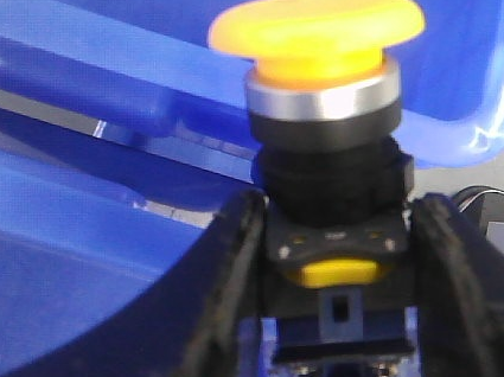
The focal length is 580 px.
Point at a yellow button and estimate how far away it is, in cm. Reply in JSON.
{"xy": [312, 40], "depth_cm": 9.8}
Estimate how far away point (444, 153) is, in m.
0.20
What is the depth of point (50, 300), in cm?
31.1
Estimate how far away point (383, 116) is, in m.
0.11
